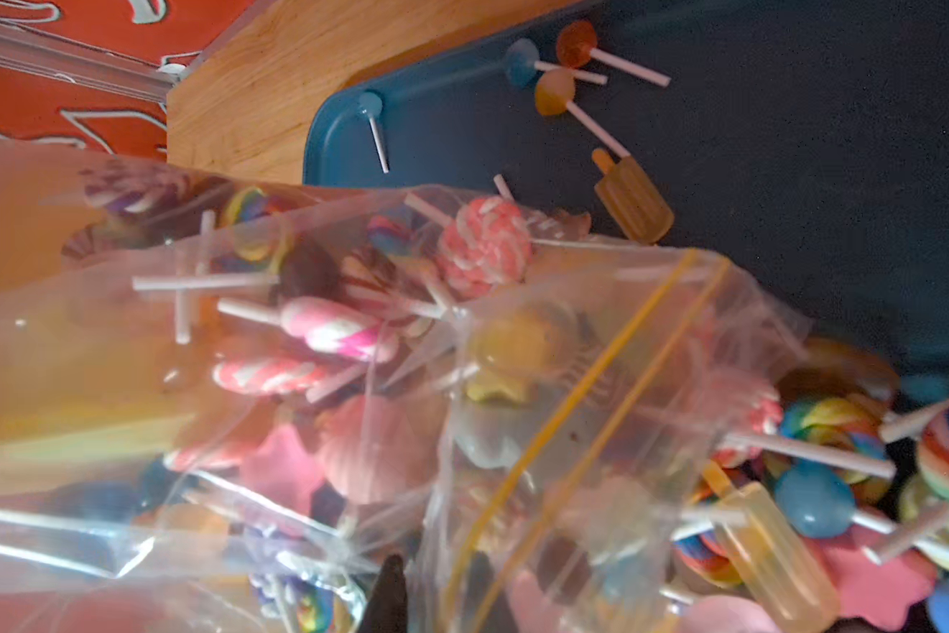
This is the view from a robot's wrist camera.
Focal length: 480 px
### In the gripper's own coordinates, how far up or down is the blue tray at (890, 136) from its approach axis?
0.069 m up

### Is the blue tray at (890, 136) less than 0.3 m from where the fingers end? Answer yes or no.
yes

